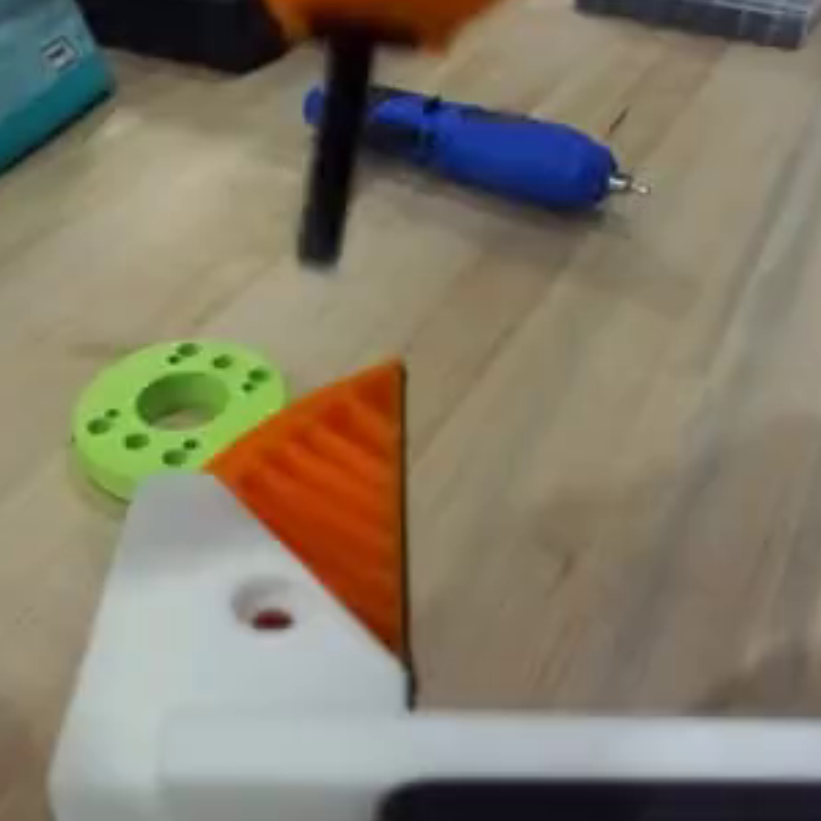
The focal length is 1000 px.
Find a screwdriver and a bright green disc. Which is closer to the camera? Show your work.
Screwdriver: pixel (525, 160), depth ≈ 55.7 cm
Bright green disc: pixel (182, 394), depth ≈ 43.4 cm
Comparison: 43.4 < 55.7
Answer: bright green disc
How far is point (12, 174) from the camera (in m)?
0.62
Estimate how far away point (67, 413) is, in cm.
44.1
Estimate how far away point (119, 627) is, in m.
0.13
